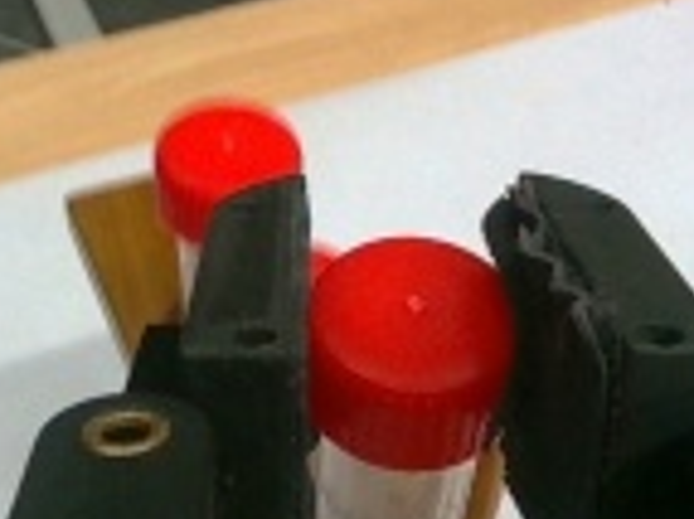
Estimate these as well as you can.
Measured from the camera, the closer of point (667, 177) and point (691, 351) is point (691, 351).
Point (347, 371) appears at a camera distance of 9.2 cm.
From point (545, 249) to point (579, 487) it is 2.2 cm.
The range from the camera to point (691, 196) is 34.5 cm.
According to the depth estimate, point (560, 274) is 8.9 cm from the camera.
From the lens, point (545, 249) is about 9.4 cm away.
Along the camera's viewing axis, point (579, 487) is 8.3 cm out.
